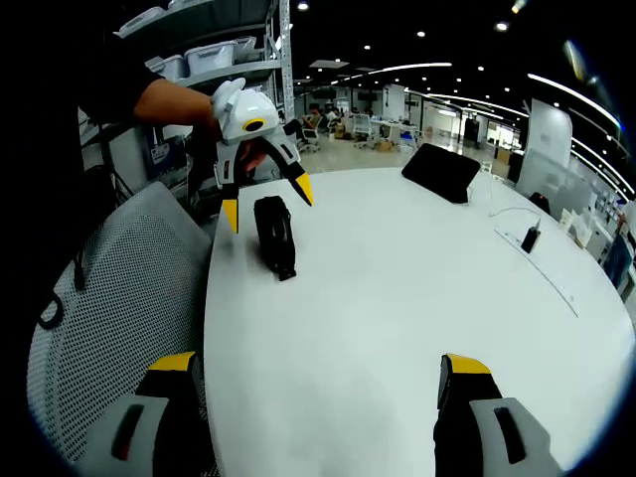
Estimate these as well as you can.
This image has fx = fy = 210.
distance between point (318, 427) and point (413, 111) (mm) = 6176
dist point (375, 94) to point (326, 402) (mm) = 6475
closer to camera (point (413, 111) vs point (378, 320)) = point (378, 320)
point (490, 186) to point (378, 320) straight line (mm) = 749
